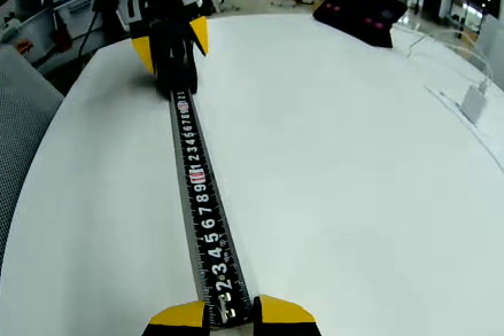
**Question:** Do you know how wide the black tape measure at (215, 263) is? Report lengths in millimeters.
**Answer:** 24 millimeters.

